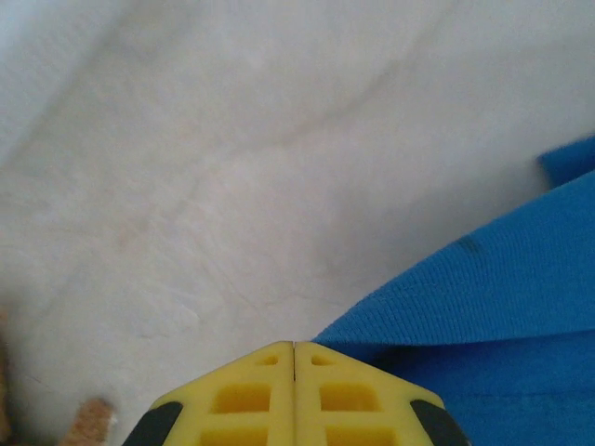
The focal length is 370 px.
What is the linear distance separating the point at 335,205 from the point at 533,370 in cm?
15.6

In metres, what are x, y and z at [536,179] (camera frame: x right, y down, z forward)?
(0.171, -0.031, 0.252)

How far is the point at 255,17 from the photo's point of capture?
27.5 cm

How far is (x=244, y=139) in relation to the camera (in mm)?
282

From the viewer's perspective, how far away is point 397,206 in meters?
0.267

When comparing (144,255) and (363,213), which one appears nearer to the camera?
(363,213)

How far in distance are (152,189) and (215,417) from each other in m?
0.263

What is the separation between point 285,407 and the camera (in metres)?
0.062

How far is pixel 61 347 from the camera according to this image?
31.7 cm

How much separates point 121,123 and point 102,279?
131mm

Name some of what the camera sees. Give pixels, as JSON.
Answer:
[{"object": "blue cloth", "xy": [483, 307]}]

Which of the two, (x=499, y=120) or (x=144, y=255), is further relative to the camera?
(x=144, y=255)

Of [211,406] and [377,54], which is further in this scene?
[377,54]

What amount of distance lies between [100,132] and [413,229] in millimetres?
261

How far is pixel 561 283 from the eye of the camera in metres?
0.159

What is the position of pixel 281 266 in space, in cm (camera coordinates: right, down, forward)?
(-0.8, 3.2, 28.3)

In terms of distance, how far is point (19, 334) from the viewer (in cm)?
32.3

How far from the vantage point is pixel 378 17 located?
26.1 centimetres
